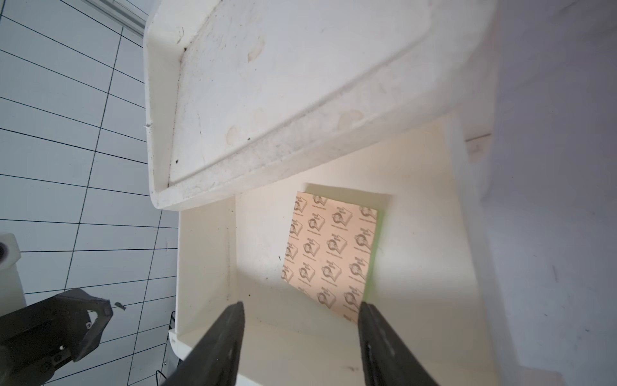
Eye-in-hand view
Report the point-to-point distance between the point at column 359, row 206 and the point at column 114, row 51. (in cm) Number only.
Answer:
71.2
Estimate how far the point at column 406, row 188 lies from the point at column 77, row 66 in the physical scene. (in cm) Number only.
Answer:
72.2
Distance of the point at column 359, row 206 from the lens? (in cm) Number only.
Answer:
15.7
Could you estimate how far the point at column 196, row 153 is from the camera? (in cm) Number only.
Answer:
18.7
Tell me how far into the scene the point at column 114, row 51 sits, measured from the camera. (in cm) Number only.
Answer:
53.2
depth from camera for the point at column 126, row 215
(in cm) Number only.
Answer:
58.1
